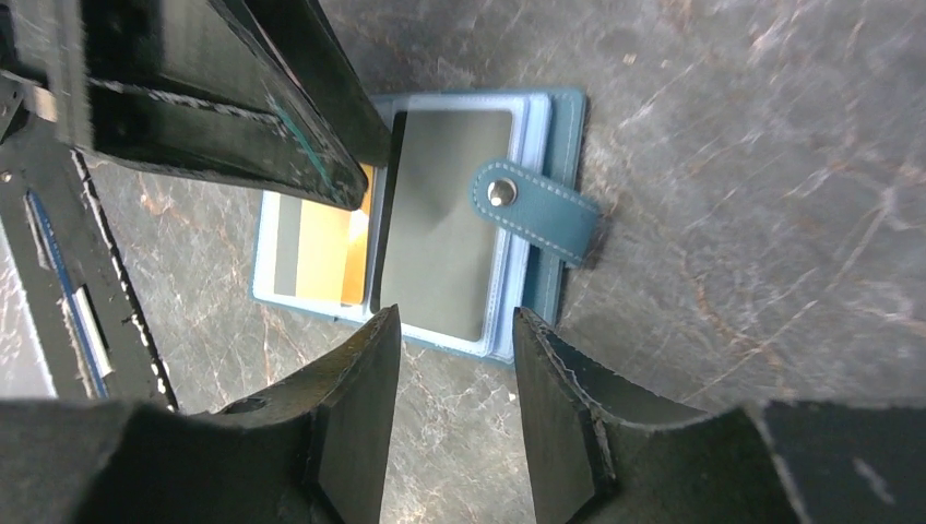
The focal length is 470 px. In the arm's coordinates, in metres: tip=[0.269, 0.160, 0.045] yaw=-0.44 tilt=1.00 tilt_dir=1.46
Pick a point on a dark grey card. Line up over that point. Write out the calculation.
Dark grey card: pixel (441, 239)
Going straight down, the gripper lands at: (486, 311)
Offset right in the image ~ -0.018 m
Offset up in the image ~ 0.027 m
Image right, in the arm's axes = (cos(yaw), sin(yaw)) = (cos(-0.44), sin(-0.44)) = (0.905, -0.426)
Image up, in the arm's axes = (-sin(yaw), cos(yaw)) = (0.426, 0.905)
Move = offset right * image right + offset up * image up = -0.018 * (0.905, -0.426) + 0.027 * (0.426, 0.905) = (-0.005, 0.032) m
Target = tip + move = (0.269, 0.160) + (-0.005, 0.032) = (0.264, 0.192) m
Length of the move = sqrt((-0.005)**2 + 0.032**2) = 0.032 m
Lined up before the move (within 0.02 m)? 0.032 >= 0.02, so no
